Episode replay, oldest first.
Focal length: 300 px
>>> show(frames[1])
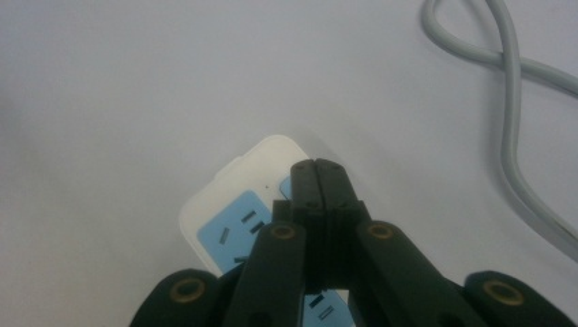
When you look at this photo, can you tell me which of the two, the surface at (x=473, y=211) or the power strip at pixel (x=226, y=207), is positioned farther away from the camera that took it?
The surface at (x=473, y=211) is the more distant one.
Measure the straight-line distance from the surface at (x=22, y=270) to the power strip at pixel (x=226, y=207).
It's about 5.2 inches.
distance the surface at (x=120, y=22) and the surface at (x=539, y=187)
Estimated: 11.0 inches.
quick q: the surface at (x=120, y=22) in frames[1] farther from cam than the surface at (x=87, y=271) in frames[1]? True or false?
True.
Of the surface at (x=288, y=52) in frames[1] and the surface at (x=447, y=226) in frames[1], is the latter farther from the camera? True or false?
False.
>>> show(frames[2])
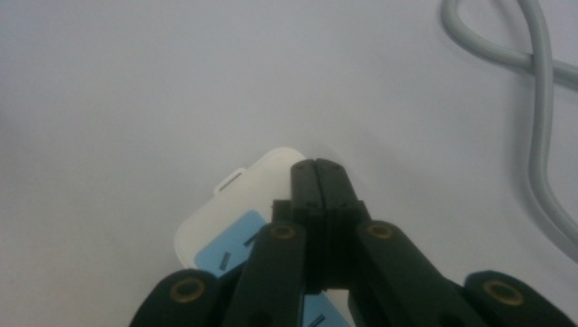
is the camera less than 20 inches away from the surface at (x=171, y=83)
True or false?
True.
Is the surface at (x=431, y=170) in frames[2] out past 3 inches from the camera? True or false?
True.
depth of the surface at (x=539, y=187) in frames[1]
6.5 inches from the camera.
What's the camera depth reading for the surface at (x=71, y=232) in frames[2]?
The surface at (x=71, y=232) in frames[2] sits about 6.3 inches away.
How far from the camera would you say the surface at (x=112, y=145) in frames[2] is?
Maybe 6.6 inches.
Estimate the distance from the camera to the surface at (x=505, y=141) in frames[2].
6.2 inches, roughly.
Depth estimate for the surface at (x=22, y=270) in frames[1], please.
About 6.7 inches from the camera.
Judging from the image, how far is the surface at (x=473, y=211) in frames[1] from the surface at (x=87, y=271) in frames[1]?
~8.7 inches
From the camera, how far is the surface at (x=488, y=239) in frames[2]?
Estimated at 5.9 inches.
